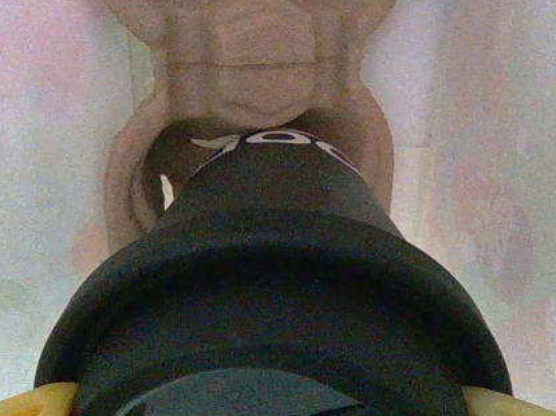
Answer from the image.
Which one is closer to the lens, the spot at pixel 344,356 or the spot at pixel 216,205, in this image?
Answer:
the spot at pixel 344,356
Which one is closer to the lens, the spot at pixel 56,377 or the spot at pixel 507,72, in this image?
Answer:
the spot at pixel 56,377
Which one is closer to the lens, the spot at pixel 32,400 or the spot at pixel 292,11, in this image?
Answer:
the spot at pixel 32,400
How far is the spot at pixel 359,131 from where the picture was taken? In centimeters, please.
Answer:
18.3 centimetres
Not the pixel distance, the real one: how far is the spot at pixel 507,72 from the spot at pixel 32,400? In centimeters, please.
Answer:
19.6 centimetres
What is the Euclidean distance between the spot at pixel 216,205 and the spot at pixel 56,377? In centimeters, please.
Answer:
4.2 centimetres
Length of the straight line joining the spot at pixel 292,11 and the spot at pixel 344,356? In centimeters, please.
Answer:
12.3 centimetres
